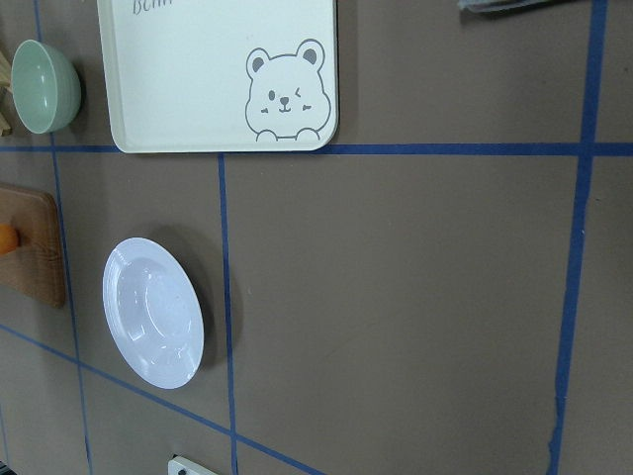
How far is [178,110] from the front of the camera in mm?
594

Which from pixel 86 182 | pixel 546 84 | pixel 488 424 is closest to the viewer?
pixel 546 84

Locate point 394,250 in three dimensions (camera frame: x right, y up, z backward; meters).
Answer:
(0.078, -0.015, -0.460)

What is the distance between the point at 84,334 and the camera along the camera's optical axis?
832mm

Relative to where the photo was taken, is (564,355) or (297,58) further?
(297,58)

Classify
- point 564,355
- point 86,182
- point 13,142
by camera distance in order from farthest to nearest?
point 13,142
point 86,182
point 564,355

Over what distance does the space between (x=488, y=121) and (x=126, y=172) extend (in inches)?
20.48

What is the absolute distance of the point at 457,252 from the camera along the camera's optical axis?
16.68 inches

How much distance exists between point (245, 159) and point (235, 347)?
0.827 ft

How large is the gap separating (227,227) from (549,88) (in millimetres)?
386

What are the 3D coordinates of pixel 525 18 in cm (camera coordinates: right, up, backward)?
(16.4, 17.1, -35.8)

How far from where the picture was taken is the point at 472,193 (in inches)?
16.01

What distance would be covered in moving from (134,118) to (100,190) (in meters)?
0.151

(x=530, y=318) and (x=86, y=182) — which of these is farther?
(x=86, y=182)

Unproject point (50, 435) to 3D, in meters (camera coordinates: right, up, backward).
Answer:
(-0.582, -0.438, -0.995)

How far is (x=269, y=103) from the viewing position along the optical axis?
0.510 metres

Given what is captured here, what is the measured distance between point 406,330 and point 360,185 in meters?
0.156

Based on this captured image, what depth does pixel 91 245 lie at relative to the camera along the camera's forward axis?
76.6 centimetres

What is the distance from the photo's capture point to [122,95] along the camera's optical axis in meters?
0.650

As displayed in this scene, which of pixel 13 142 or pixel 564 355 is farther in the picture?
pixel 13 142

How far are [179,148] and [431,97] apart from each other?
1.098ft

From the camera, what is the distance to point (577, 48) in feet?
1.127

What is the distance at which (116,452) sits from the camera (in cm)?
84.8
